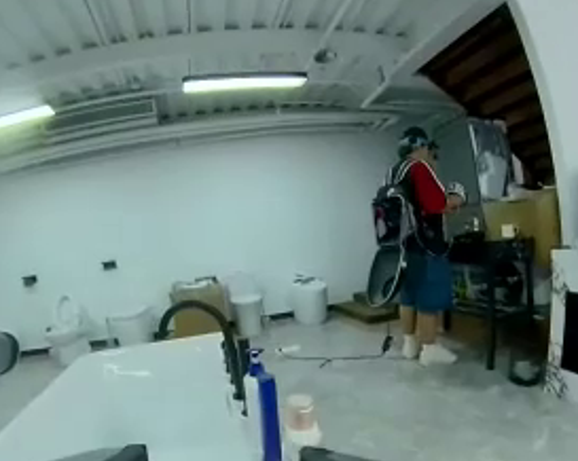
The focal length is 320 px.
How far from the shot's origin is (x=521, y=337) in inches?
95.01

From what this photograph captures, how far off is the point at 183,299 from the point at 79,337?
135.5cm

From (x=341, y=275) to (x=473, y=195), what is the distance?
2107 mm

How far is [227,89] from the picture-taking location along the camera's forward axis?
11.924ft

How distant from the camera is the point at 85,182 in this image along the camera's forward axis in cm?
350.6

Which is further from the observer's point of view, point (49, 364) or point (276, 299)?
point (276, 299)

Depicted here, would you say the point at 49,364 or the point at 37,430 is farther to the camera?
the point at 49,364

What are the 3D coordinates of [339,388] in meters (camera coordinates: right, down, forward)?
(0.374, 1.050, 2.012)

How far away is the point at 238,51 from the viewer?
2.655 m

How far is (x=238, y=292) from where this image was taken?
12.390 feet

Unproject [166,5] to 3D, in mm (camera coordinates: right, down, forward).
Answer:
(-841, -1746, 2114)

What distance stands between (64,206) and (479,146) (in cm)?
462.2

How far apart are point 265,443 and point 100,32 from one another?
294.6cm

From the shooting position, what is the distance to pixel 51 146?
300.9 centimetres

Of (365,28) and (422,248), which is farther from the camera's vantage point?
(365,28)

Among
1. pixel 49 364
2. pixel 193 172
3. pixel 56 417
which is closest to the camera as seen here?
pixel 56 417

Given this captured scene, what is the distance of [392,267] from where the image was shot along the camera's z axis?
218.2 centimetres

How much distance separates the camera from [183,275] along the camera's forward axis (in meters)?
3.809

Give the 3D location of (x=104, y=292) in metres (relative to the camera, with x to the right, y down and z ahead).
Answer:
(-2.275, 0.732, 3.478)

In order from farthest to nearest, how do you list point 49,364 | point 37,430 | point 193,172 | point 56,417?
1. point 193,172
2. point 49,364
3. point 56,417
4. point 37,430

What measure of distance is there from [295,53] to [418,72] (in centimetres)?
153.5

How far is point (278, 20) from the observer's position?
261.0cm

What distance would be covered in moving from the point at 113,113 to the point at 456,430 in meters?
3.843
